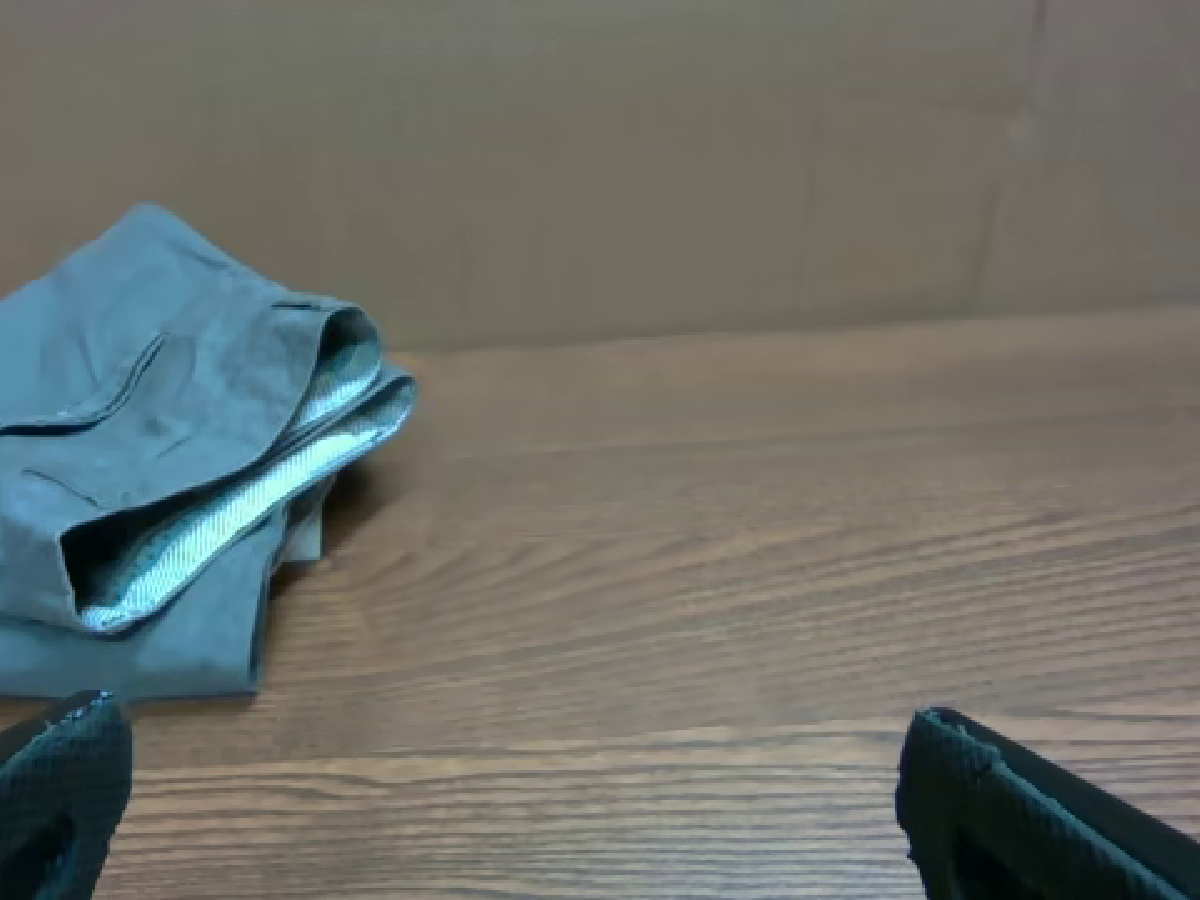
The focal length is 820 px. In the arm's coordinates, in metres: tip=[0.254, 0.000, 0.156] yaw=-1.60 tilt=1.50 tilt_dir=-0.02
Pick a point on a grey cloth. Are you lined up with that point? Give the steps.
Grey cloth: pixel (8, 526)
Where the gripper would land, going straight down: below the picture
Offset right in the picture ≈ -0.184 m
Offset up in the picture ≈ 0.167 m
Picture right, in the arm's axes = (cos(yaw), sin(yaw)) = (cos(-1.60), sin(-1.60)) = (-0.029, -1.000)
Picture up, in the arm's axes = (-sin(yaw), cos(yaw)) = (1.000, -0.029)
Move = offset right × picture right + offset up × picture up = -0.184 × (-0.029, -1.000) + 0.167 × (1.000, -0.029) = (0.172, 0.179) m
Target = tip + move = (0.254, 0.000) + (0.172, 0.179) = (0.426, 0.179) m
Length of the move = √(0.172² + 0.179²) = 0.248 m
Lined up (within 0.02 m)? 0.248 ≥ 0.02, so no
